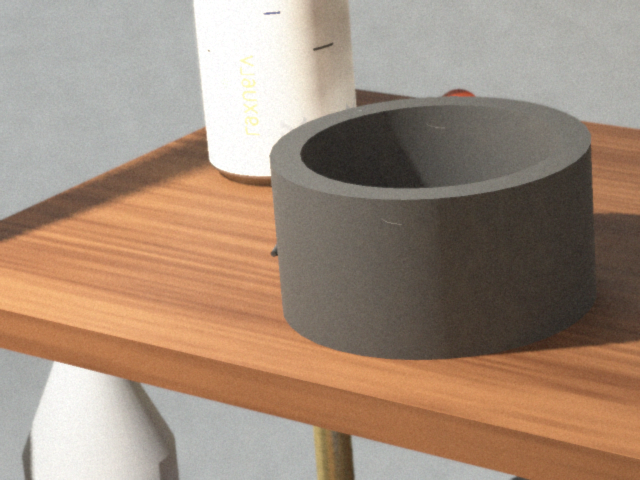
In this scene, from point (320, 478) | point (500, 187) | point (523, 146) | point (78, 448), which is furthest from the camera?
point (320, 478)

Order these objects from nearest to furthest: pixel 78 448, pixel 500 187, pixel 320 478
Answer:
pixel 500 187 → pixel 78 448 → pixel 320 478

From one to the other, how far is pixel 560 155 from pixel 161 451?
289mm

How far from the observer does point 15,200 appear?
409.5cm

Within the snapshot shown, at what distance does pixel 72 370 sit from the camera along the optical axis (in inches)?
34.99

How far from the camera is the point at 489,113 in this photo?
0.712 metres

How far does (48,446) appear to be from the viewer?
0.892 m

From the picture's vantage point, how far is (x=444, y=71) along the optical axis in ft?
15.208

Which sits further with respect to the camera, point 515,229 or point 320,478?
point 320,478

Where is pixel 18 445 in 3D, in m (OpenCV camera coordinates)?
(-0.407, 0.277, 3.143)

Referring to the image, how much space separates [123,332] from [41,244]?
8.7cm

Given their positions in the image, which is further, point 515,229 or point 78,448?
point 78,448

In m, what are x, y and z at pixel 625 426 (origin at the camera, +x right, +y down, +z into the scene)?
(0.079, 0.048, 0.605)

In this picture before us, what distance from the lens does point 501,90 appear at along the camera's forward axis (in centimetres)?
448.7

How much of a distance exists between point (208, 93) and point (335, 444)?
0.216 meters

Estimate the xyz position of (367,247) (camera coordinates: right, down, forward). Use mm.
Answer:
(13, 2, 648)

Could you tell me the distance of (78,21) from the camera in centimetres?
521.6

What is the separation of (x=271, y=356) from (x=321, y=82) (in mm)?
154

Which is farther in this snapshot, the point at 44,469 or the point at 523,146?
the point at 44,469

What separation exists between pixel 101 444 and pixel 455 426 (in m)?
0.293

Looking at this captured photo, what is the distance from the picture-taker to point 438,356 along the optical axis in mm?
654

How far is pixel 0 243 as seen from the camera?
0.771 meters

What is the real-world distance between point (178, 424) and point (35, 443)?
7.469ft
